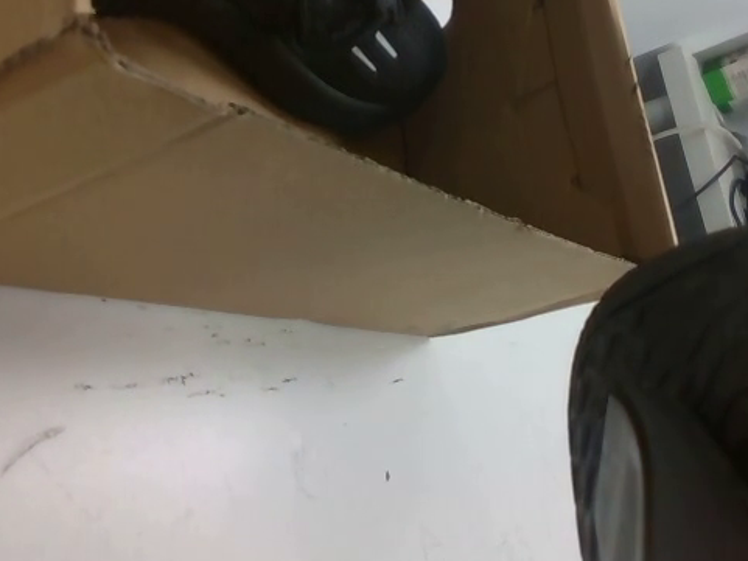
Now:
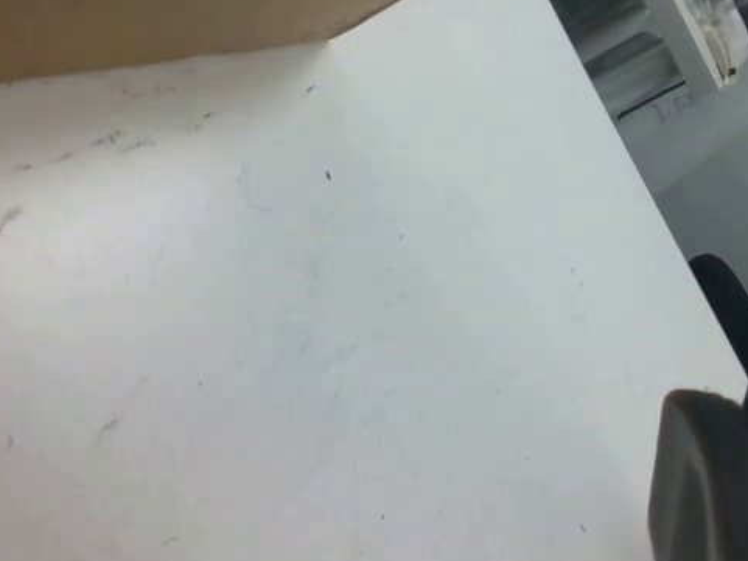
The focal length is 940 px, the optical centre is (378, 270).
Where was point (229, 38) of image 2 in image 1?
[334, 312]
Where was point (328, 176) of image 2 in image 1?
[388, 477]
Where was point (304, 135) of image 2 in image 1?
[376, 427]
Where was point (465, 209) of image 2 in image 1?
[522, 552]
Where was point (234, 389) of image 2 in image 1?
out of view
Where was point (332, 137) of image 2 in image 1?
[404, 436]
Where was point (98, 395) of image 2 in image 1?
out of view
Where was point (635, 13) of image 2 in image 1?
hidden
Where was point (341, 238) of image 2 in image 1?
[382, 550]
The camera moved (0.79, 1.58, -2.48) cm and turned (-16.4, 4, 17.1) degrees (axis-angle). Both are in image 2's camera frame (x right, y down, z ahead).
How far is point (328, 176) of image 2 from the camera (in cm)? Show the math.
In image 1: (388, 477)
Lens distortion: small
Without the rotation = (388, 477) rotated by (16.4, -4, -17.1) degrees = (343, 206)
Disparity in y = 206 − 176 = 30 px
Pixels from centre = 206 − 270 = -64 px
Depth = (focal length × move down − pixels from centre × move ahead) / disparity = (940 × 1.58 − (-64) × (-2.48)) / 30 = (1485.2 − 158.72) / 30 = 1326.48 / 30 = 44.2 cm
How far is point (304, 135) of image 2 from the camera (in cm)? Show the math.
In image 1: (376, 427)
Lens distortion: small
Without the rotation = (376, 427) rotated by (16.4, -4, -17.1) degrees = (317, 163)
Disparity in y = 163 − 135 = 28 px
Pixels from centre = 163 − 270 = -107 px
Depth = (focal length × move down − pixels from centre × move ahead) / disparity = (940 × 1.58 − (-107) × (-2.48)) / 28 = (1485.2 − 265.36) / 28 = 1219.84 / 28 = 43.6 cm
